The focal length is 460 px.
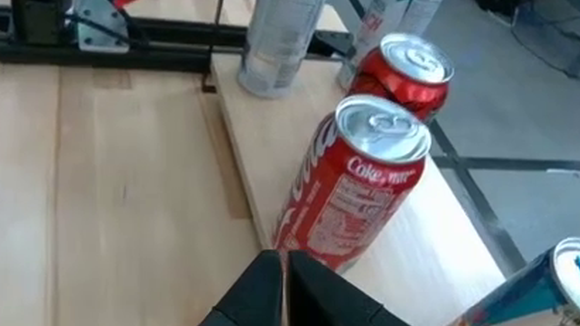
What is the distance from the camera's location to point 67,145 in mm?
397

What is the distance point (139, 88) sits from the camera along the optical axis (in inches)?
18.77

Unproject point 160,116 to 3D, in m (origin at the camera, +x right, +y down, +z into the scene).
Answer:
(-0.130, -0.046, 0.457)

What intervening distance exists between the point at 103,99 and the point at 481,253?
37.8cm

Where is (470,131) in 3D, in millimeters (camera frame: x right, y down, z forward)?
(828, -143, 2222)

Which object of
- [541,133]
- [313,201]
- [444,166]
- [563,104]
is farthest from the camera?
[563,104]

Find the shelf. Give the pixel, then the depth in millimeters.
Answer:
(239, 135), 410 millimeters

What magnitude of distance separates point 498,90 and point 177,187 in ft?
8.27

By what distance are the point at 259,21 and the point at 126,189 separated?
0.18 meters

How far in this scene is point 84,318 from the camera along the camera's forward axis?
299 millimetres

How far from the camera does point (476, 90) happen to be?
250.8 centimetres

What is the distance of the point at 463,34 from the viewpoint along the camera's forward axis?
9.623 ft

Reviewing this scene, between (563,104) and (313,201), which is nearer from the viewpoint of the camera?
(313,201)

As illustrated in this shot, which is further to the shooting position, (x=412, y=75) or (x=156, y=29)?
(x=156, y=29)

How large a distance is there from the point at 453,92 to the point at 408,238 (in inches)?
86.30

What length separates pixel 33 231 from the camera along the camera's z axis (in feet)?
1.08

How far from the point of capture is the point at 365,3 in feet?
9.39

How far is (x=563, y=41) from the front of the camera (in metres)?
3.26
